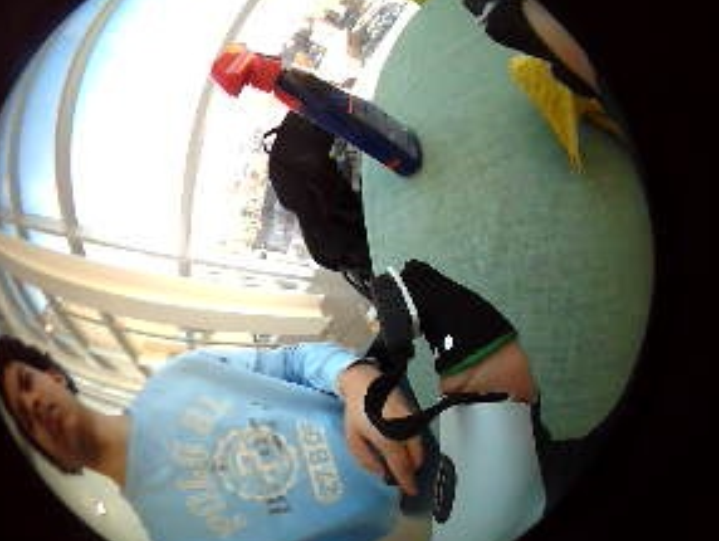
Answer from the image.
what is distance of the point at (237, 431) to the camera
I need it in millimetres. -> The camera is 202 millimetres from the point at (237, 431).
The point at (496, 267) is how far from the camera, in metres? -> 0.15 metres from the camera.
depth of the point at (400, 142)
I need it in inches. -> Around 8 inches.
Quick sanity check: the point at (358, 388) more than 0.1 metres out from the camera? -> yes
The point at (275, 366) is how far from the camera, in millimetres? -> The depth is 356 millimetres.
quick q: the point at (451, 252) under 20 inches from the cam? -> yes
